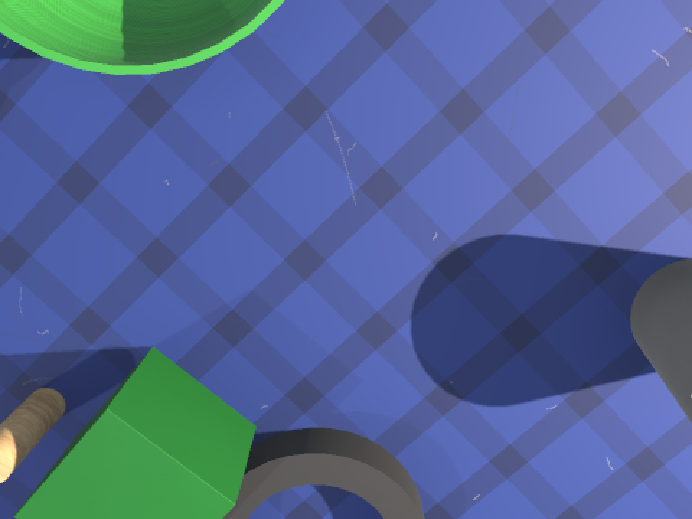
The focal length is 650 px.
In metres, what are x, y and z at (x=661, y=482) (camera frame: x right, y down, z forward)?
(0.159, 0.113, 0.333)

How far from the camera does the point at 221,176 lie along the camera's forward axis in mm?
294

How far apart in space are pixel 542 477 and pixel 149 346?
20.7 centimetres

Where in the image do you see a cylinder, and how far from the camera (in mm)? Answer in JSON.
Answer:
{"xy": [16, 436], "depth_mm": 279}

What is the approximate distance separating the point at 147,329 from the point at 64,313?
40 mm

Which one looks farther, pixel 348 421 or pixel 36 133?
pixel 348 421

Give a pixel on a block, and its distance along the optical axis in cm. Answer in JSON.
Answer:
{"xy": [146, 462], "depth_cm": 25.7}

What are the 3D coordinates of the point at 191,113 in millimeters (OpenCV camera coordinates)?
(-68, -64, 287)

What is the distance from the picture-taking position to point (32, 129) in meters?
0.29

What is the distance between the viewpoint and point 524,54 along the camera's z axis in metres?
0.28

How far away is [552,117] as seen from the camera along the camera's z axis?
0.944 feet

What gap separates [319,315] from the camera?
1.018 feet

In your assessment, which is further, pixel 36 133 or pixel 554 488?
pixel 554 488

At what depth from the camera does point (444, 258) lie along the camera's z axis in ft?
1.00

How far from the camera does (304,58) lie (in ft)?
0.92

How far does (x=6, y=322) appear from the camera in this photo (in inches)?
12.23

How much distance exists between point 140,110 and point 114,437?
139 millimetres

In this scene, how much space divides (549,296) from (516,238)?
0.107 ft
